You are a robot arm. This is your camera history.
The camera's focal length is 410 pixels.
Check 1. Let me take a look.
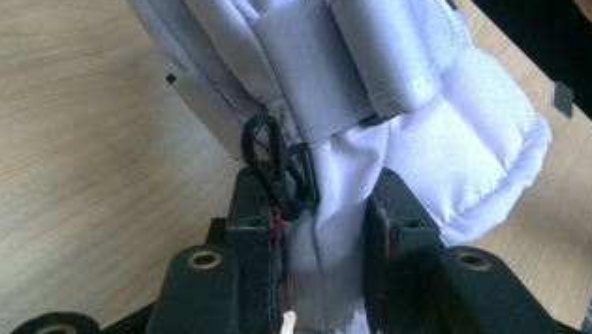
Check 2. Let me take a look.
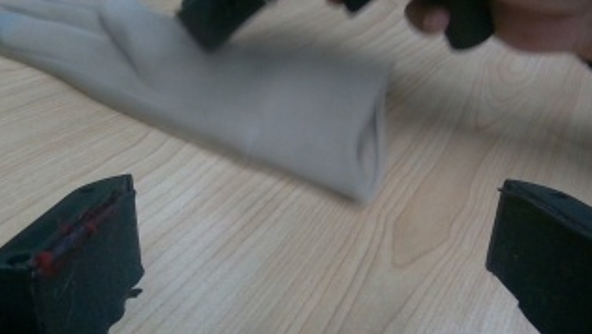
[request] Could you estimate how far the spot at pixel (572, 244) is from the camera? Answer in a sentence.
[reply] The spot at pixel (572, 244) sits about 7.3 centimeters away.
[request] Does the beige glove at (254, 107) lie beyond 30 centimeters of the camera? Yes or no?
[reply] No.
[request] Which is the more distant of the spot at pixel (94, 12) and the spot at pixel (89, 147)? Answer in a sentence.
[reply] The spot at pixel (94, 12) lies farther out.
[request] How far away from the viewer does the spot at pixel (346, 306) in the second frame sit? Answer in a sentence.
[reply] The camera is 14.7 centimeters from the spot at pixel (346, 306) in the second frame.
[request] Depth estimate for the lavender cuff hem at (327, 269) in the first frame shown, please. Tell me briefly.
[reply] 8.8 centimeters or so.
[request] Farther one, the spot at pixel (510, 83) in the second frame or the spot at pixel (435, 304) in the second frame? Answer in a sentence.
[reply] The spot at pixel (510, 83) in the second frame, it's more distant.
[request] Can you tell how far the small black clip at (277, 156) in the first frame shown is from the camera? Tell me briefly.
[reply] Approximately 8.4 centimeters.
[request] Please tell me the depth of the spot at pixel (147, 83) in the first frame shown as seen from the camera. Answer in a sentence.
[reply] It's 22.7 centimeters away.
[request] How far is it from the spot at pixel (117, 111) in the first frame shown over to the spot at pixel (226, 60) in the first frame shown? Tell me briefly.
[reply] ~14.8 centimeters
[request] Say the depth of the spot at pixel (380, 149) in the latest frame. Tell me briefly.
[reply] Roughly 22.0 centimeters from the viewpoint.
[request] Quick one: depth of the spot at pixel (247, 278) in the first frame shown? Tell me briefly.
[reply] Looks like 7.7 centimeters.
